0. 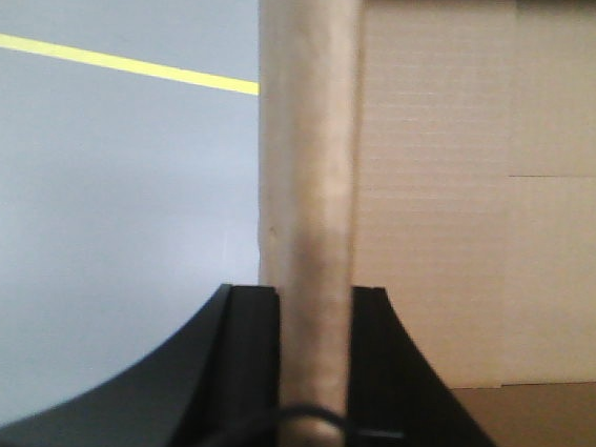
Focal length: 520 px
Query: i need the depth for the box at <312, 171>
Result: 84 mm
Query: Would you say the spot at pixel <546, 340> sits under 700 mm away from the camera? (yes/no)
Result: yes
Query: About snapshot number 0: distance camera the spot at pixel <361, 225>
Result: 311 mm
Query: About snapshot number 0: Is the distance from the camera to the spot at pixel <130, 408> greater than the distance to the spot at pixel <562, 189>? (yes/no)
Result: no
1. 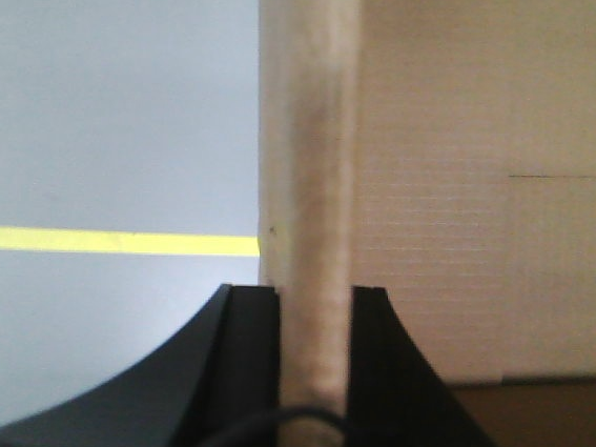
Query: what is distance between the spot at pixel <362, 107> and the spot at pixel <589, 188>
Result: 149 mm
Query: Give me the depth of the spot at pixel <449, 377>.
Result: 313 mm
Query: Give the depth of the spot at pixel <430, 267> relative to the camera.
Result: 306 mm
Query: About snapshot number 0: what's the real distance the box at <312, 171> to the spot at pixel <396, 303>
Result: 238 mm
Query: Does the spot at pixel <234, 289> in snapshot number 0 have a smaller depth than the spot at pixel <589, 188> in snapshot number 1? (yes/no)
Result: yes
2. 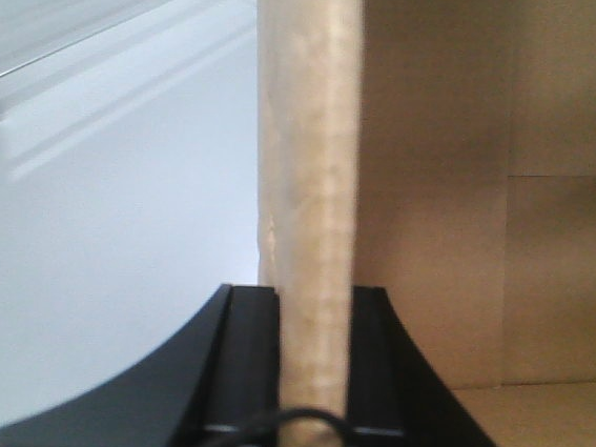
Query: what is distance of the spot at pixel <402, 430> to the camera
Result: 74 mm
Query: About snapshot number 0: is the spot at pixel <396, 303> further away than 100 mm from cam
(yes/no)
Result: yes
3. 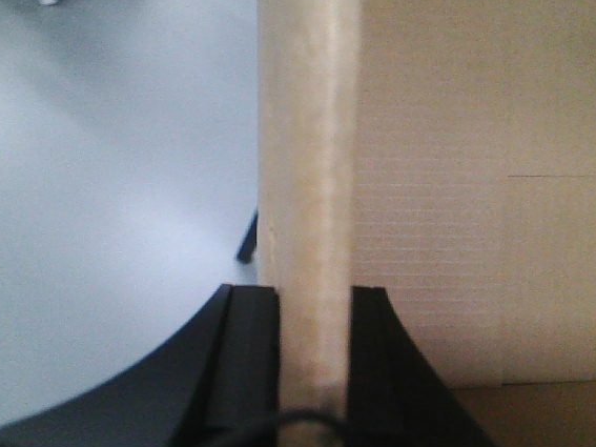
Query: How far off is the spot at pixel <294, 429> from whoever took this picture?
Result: 83 mm
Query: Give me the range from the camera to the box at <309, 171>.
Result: 81 mm
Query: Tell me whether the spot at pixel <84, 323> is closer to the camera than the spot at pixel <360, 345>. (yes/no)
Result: no
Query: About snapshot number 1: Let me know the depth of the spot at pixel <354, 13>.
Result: 71 mm
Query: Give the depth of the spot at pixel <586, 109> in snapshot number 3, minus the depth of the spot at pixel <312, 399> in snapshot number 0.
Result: 235 mm
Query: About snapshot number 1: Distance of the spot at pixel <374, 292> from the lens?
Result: 113 mm
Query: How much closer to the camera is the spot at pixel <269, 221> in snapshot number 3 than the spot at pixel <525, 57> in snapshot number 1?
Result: 174 mm
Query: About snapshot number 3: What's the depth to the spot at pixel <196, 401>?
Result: 74 mm
